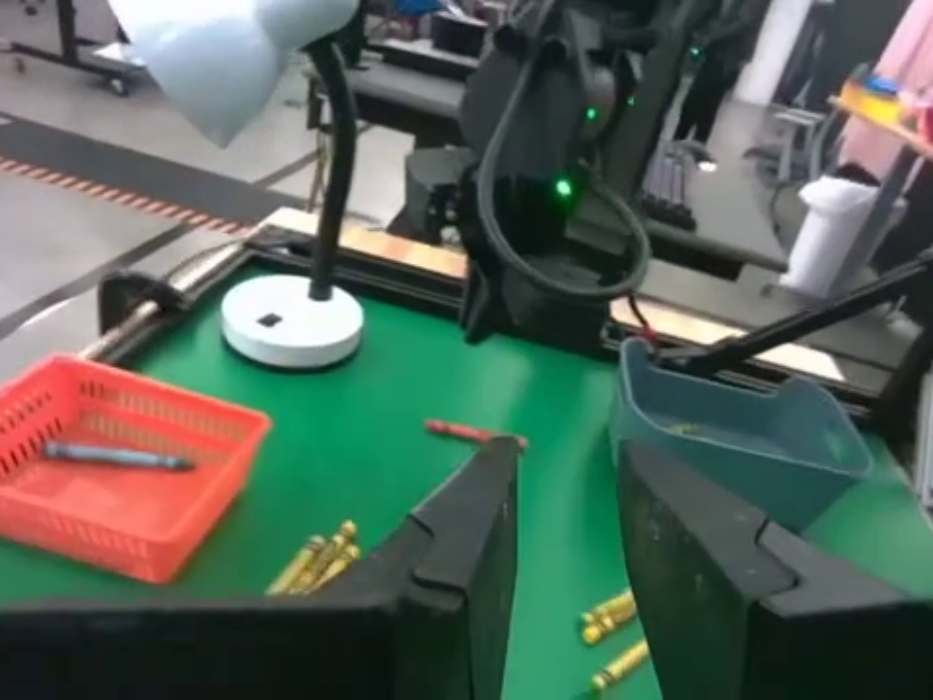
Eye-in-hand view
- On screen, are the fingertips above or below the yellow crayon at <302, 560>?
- above
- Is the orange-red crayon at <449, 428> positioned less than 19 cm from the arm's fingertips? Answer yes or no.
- no
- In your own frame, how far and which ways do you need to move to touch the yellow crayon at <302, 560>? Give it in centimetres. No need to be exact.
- 14 cm to the left / 19 cm down / 22 cm forward
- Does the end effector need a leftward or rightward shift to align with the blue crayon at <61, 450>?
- left
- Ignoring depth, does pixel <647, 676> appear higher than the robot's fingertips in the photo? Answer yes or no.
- no
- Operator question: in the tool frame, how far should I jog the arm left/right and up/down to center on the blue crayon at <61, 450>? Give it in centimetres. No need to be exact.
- 30 cm to the left / 14 cm down
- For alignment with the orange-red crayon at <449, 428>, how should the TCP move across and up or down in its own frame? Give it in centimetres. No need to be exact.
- 6 cm to the left / 18 cm down
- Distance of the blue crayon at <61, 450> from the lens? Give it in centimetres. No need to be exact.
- 40 cm
